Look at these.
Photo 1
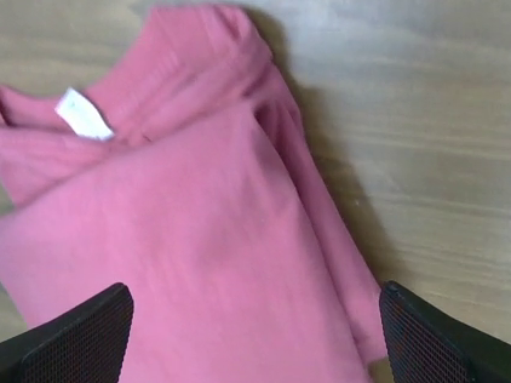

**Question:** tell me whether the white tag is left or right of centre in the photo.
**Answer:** left

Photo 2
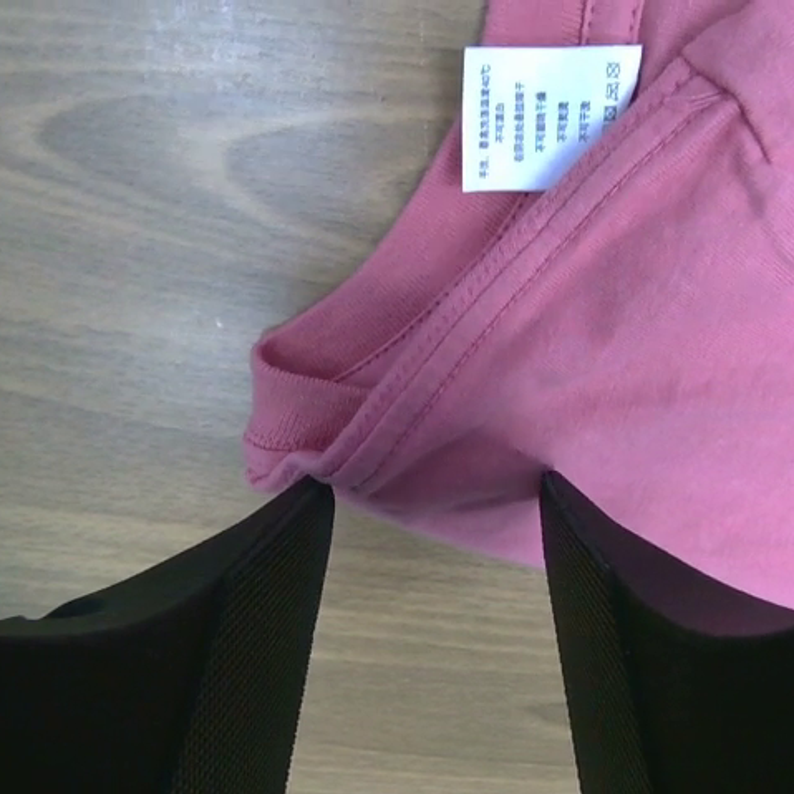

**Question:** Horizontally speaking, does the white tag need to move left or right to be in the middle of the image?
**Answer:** left

